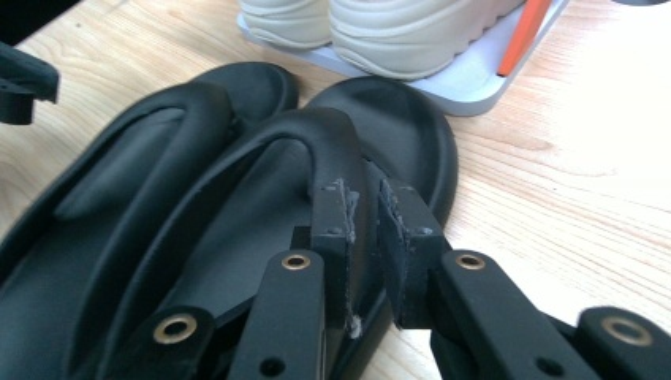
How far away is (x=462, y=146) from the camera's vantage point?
0.675 feet

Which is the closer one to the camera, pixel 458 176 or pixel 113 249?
pixel 113 249

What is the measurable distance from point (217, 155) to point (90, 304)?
0.092 m

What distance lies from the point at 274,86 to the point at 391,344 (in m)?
0.179

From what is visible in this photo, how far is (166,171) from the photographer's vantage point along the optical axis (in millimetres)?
173

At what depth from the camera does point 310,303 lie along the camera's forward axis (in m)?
0.060

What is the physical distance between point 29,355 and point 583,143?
0.309 metres

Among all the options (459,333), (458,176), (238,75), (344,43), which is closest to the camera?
(459,333)

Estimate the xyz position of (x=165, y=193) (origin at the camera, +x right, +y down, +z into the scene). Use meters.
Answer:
(-0.085, 0.002, 0.172)

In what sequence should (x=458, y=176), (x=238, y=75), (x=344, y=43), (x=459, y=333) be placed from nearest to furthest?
1. (x=459, y=333)
2. (x=458, y=176)
3. (x=344, y=43)
4. (x=238, y=75)

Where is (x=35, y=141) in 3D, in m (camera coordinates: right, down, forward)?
(-0.265, -0.042, 0.303)

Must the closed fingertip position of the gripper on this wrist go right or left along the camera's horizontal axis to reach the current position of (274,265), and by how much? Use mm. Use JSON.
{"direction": "left", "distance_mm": 21}

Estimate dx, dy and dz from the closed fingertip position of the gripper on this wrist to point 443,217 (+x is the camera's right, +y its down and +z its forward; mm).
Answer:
(46, 8, 61)

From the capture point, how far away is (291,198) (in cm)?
18.0

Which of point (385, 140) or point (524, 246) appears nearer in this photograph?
point (524, 246)

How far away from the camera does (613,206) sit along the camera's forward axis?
16.9 cm

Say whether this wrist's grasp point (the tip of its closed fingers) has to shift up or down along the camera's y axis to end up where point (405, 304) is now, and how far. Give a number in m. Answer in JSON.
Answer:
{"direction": "down", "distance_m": 0.020}

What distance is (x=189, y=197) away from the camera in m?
0.175

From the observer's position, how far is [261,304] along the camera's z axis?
59 mm

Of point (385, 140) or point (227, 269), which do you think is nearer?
point (227, 269)

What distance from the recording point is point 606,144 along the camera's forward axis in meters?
0.187

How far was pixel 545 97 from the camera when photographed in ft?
0.694

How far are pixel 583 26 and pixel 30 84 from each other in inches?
14.20

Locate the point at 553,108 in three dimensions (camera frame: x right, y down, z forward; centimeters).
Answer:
(13.2, -4.9, 20.6)

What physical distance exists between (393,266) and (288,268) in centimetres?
2.8

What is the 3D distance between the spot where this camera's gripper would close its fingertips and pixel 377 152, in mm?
89

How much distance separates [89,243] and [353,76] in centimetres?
20.1
